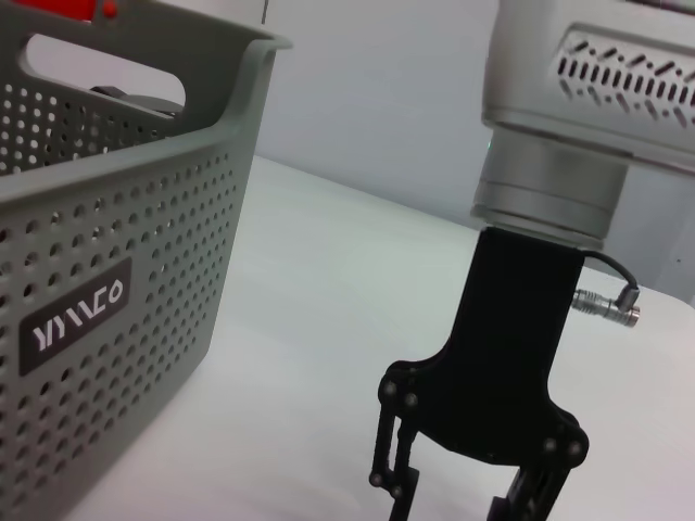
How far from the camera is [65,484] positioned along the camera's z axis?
0.265m

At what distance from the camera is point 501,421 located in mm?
249

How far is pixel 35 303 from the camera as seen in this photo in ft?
0.666

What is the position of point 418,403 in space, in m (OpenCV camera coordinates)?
(0.030, 0.053, 0.255)

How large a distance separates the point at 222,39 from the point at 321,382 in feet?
0.692

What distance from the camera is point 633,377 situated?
0.531 metres

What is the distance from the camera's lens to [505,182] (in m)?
0.235

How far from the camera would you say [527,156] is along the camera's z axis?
22.9 centimetres

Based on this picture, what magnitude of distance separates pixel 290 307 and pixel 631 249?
1.894 ft

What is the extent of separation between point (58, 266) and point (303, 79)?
26.70 inches

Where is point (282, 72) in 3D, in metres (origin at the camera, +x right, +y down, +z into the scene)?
(-0.074, -0.246, 0.845)

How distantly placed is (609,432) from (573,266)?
10.03 inches

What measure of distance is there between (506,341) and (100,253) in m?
0.147

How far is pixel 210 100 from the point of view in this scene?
1.251 feet

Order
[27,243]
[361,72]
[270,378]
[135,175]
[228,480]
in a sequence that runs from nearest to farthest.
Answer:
1. [27,243]
2. [135,175]
3. [228,480]
4. [270,378]
5. [361,72]

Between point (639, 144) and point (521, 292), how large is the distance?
0.208ft

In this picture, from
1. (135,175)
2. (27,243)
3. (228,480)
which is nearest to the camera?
(27,243)

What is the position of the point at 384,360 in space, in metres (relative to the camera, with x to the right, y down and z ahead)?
(0.031, 0.066, 0.459)

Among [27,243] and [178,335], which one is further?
[178,335]

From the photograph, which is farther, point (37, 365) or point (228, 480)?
point (228, 480)

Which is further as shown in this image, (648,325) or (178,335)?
(648,325)

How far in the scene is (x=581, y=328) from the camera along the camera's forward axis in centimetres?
59.8

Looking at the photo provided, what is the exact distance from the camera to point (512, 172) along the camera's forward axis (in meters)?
0.233
